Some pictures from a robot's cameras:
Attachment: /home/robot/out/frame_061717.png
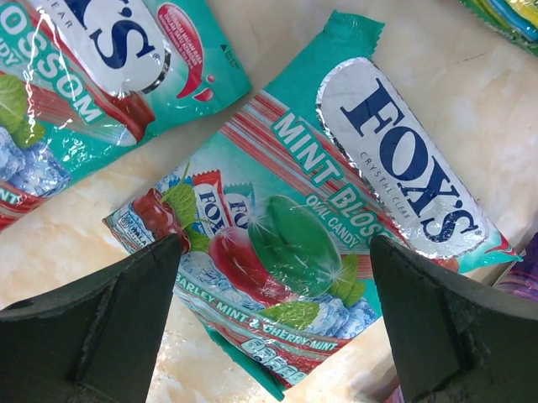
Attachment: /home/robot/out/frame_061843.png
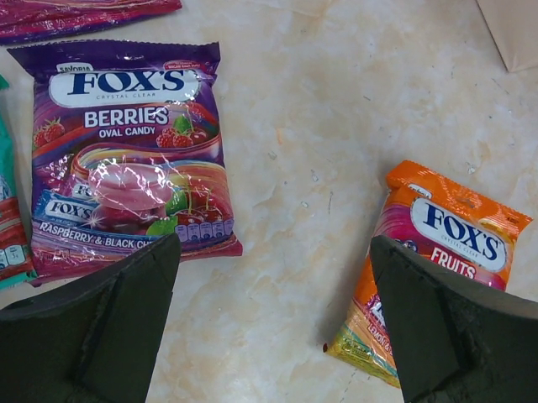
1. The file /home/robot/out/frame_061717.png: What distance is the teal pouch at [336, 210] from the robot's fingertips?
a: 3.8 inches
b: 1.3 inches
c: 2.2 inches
b
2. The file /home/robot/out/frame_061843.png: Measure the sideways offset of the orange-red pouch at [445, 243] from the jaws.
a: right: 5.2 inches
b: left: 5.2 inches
a
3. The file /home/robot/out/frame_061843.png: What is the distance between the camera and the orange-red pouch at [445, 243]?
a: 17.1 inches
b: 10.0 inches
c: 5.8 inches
b
